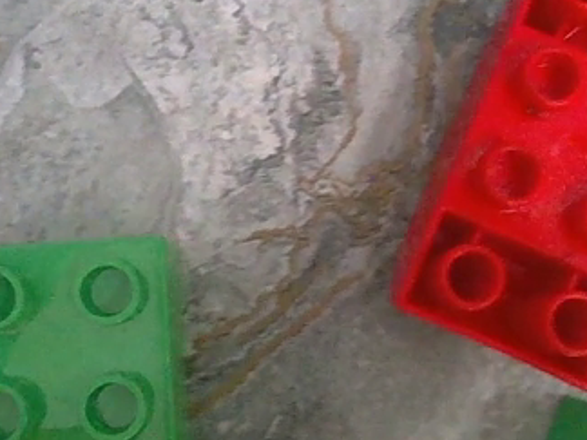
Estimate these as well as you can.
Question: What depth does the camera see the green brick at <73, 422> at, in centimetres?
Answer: 9

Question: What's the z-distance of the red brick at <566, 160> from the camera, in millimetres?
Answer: 107

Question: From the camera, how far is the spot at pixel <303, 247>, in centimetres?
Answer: 12

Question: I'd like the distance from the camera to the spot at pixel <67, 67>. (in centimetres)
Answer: 12

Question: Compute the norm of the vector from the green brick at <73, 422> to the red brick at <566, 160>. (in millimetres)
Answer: 79

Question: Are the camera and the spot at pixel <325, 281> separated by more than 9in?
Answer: No.

